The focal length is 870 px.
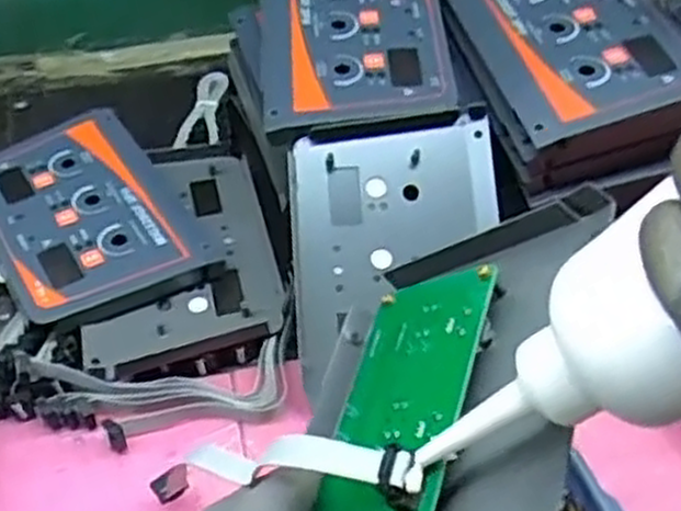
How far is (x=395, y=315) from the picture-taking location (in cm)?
38.1

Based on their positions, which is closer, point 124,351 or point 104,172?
point 124,351

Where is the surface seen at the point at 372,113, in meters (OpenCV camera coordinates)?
(0.020, -0.091, 0.562)

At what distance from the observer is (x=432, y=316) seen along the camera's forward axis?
0.362 metres

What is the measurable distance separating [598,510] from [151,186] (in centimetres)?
36.7

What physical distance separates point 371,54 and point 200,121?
6.83 inches

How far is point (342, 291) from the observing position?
534 mm

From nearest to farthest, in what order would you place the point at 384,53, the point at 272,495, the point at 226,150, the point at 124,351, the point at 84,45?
the point at 272,495 < the point at 124,351 < the point at 384,53 < the point at 226,150 < the point at 84,45

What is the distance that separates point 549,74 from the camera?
1.839ft

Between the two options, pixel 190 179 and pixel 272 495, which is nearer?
pixel 272 495

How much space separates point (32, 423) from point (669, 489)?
0.370 meters

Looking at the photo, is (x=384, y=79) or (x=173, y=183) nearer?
(x=384, y=79)

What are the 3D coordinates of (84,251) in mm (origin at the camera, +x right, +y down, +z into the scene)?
(-169, -3, 572)

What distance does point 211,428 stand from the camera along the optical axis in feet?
1.686

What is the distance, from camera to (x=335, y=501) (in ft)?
1.106

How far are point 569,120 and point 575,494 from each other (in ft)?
0.725

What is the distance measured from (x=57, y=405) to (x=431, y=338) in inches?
10.41

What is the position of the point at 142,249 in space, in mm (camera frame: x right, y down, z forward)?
(-131, -4, 573)

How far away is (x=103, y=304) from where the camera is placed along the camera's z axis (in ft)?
1.811

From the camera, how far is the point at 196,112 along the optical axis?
0.707 metres

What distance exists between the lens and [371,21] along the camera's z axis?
61.3cm

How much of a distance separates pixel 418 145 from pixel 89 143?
252 millimetres

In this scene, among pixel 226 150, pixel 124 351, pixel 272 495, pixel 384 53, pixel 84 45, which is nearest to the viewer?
pixel 272 495
